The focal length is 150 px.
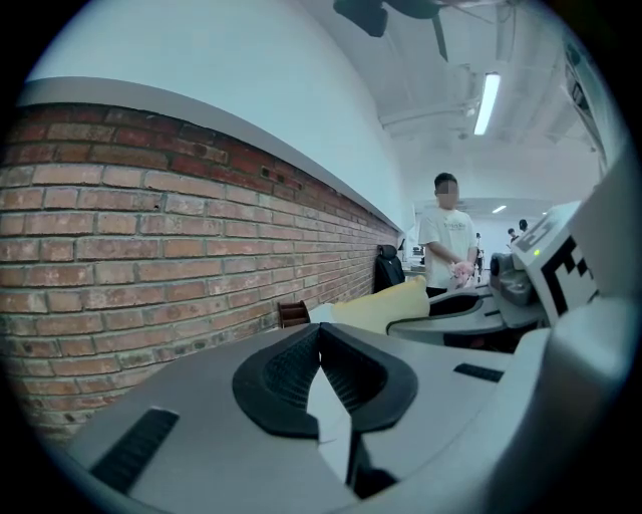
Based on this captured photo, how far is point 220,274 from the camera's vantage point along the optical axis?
41.1 centimetres

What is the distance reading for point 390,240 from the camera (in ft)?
7.641

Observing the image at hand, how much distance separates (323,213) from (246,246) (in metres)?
0.483

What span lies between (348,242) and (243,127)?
0.913 m

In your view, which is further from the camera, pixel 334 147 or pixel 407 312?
pixel 334 147

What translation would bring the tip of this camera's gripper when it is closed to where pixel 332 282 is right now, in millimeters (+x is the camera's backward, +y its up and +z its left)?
(-821, -125, -73)

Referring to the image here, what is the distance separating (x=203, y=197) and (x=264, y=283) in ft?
1.160

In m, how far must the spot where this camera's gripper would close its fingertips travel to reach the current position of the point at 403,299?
0.077

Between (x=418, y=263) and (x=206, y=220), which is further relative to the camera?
(x=418, y=263)

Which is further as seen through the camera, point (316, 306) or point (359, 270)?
point (359, 270)

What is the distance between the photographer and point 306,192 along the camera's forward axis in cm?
70.4

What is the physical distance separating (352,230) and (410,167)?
3.158 m

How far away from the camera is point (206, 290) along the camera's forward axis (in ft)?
1.233

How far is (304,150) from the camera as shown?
1.588 feet

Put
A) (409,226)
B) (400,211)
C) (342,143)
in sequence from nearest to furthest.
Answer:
(342,143) < (400,211) < (409,226)

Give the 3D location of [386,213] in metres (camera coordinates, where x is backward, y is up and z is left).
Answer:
(-1.478, 0.426, -0.701)

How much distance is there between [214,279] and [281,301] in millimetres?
291

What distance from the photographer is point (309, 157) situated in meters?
0.508

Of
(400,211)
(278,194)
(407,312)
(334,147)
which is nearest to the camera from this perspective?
(407,312)

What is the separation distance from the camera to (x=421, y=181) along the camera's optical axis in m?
2.809

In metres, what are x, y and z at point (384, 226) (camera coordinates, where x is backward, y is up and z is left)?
(-1.971, 0.381, -0.896)

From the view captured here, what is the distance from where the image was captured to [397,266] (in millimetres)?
1697

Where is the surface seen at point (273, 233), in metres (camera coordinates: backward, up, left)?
(-0.569, 0.080, 0.178)

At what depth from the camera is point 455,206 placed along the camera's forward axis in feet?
3.136

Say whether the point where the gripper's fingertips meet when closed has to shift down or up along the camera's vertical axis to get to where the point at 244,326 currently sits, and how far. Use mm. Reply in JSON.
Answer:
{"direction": "down", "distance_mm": 203}

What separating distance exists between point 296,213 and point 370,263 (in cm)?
109.8

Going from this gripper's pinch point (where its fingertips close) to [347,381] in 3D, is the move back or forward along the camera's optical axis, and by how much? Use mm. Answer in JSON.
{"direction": "back", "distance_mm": 38}
